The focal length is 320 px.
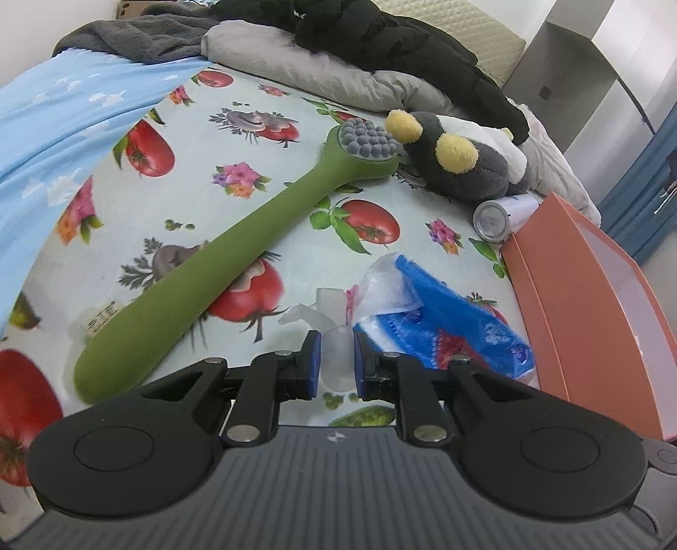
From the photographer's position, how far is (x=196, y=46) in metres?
0.483

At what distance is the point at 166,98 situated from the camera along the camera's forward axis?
30.4 centimetres

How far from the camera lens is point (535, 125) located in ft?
3.433

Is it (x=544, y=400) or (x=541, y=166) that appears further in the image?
(x=541, y=166)

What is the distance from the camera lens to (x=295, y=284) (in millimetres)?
250

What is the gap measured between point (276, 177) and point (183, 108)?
16.5 cm

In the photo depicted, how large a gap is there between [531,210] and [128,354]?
21.52 inches

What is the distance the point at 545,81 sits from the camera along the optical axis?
1.583 m

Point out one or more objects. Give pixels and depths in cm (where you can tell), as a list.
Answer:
- green massager (237, 262): 22.0 cm
- clear plastic twist (334, 334)
- bed (262, 199)

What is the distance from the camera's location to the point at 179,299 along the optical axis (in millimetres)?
176

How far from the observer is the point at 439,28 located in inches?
54.93

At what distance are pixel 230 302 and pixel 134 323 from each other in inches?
3.00

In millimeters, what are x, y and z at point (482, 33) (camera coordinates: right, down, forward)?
(885, -1426, 1388)

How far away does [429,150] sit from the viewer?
419mm

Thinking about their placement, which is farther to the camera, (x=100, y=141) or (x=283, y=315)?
(x=100, y=141)

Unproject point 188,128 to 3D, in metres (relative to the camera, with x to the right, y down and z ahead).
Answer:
(-0.176, -0.162, 0.318)

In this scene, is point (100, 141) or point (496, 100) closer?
point (100, 141)

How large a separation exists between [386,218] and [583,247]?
234 mm
